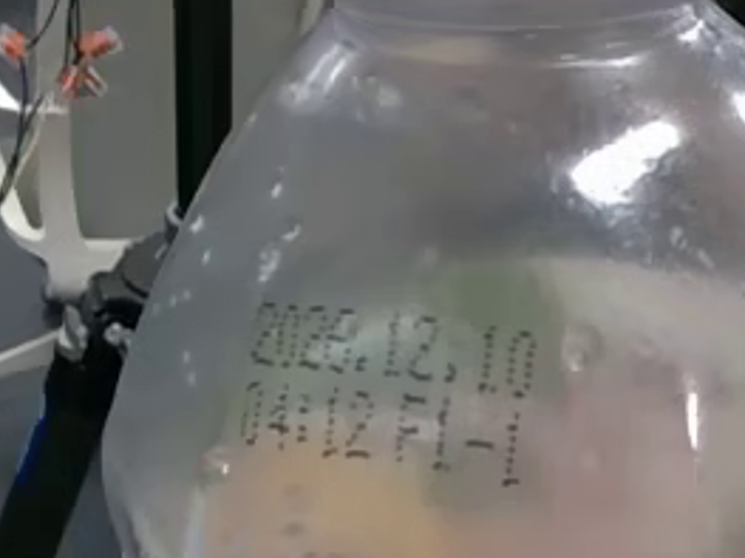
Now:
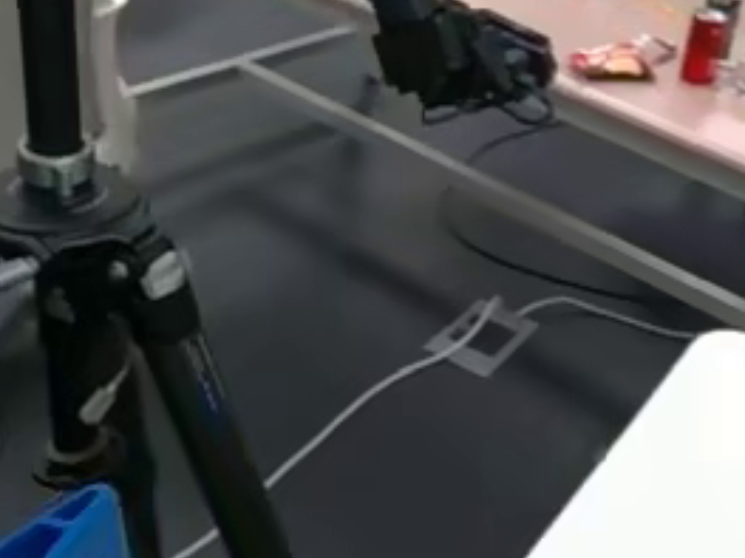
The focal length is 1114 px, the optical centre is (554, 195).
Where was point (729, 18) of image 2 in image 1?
out of view
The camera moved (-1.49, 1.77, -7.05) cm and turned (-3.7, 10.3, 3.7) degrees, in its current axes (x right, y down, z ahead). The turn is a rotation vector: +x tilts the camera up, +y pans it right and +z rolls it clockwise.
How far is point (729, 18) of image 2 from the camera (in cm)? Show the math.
In image 1: out of view, so can't triangulate
Estimated depth: about 161.4 cm
